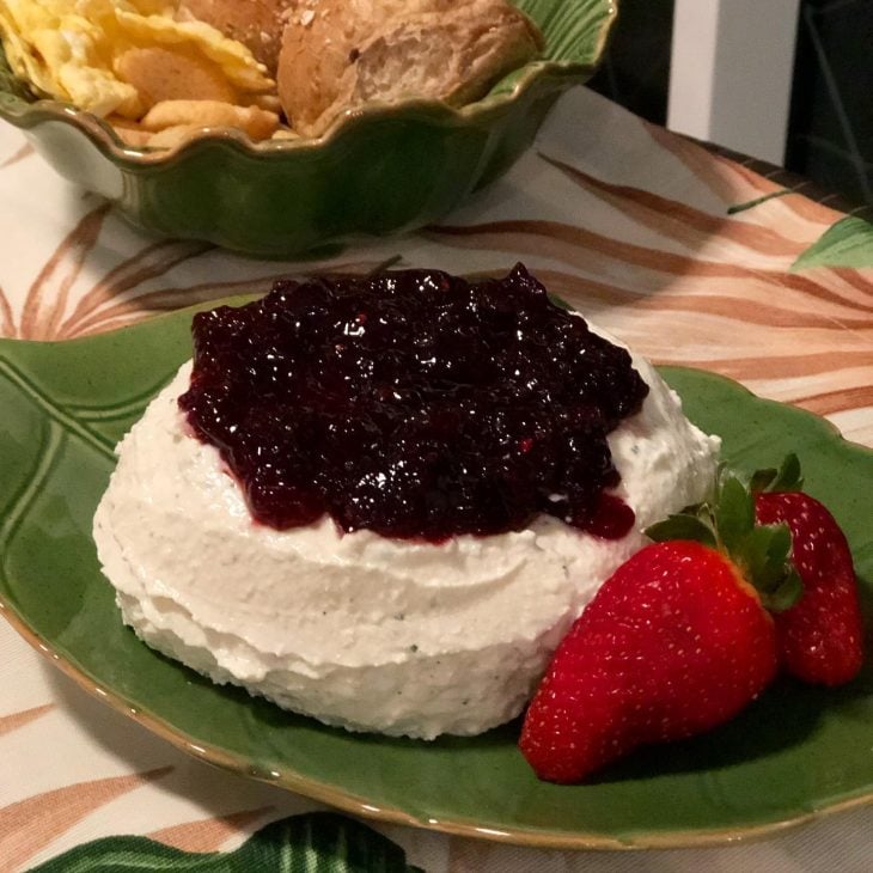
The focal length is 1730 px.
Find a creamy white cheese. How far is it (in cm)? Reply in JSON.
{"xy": [367, 581], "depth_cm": 35.7}
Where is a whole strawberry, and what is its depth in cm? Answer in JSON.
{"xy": [651, 660], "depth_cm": 34.4}
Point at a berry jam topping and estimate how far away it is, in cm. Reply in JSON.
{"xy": [413, 404], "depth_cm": 37.6}
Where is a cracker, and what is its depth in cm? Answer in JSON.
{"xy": [211, 117], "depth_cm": 51.7}
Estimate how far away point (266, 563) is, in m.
0.362
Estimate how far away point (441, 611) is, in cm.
35.9
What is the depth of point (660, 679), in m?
0.344
